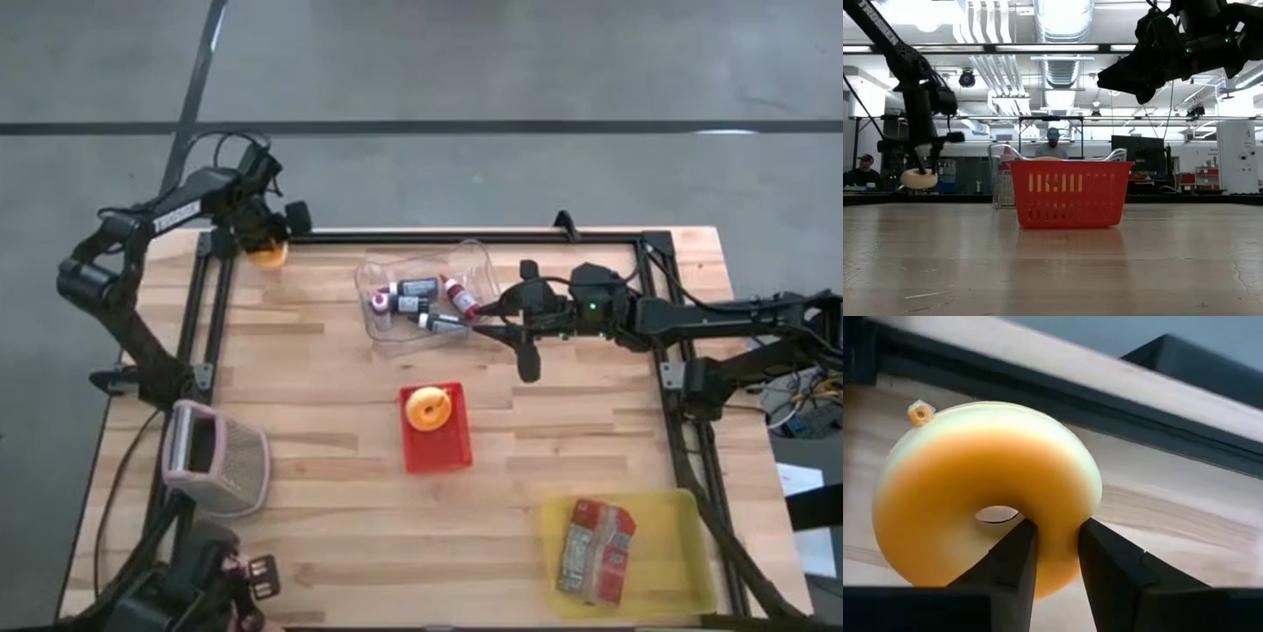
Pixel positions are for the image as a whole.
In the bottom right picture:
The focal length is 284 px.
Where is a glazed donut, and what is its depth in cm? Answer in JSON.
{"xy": [986, 495], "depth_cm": 9.5}
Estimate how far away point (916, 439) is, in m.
0.087
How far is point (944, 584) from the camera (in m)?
0.105
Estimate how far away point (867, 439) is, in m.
0.147
